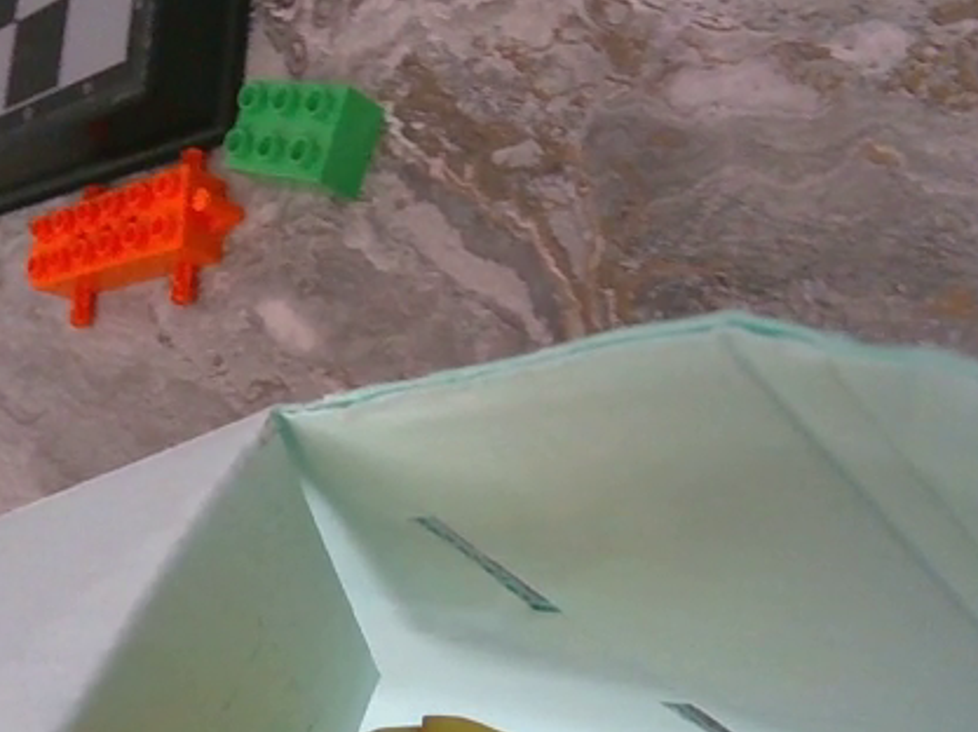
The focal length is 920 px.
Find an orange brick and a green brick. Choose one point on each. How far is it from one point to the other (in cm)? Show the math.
Orange brick: pixel (132, 238), depth ~ 33.9 cm
Green brick: pixel (303, 134), depth ~ 29.3 cm
Gap across the image ~ 7.3 cm
Depth gap = 33.9 - 29.3 = 4.6 cm
Total distance = sqrt(gap across the image**2 + depth gap**2) = sqrt(7.3**2 + 4.6**2) = 8.6 cm
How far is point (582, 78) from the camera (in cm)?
25.7
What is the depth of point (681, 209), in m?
0.233
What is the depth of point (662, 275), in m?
0.234
